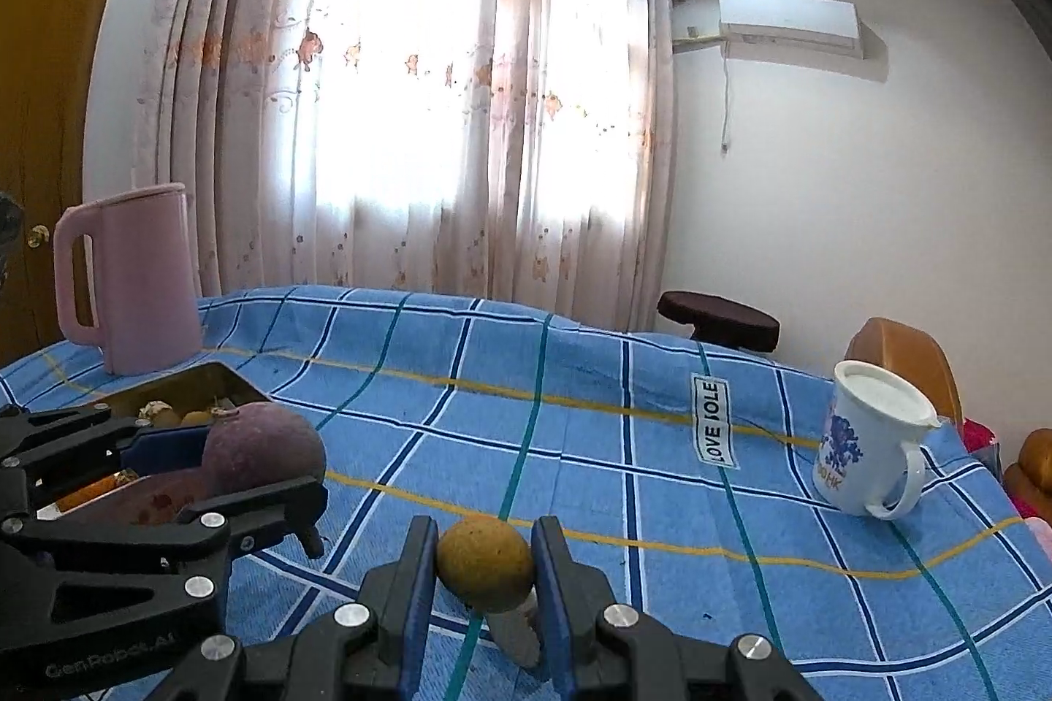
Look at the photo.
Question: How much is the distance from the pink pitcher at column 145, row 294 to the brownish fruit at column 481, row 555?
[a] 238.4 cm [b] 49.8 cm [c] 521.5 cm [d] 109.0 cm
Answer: [b] 49.8 cm

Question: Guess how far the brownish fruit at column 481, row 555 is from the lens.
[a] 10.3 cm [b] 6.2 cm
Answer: [a] 10.3 cm

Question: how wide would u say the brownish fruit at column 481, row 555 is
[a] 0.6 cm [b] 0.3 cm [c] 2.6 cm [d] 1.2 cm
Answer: [c] 2.6 cm

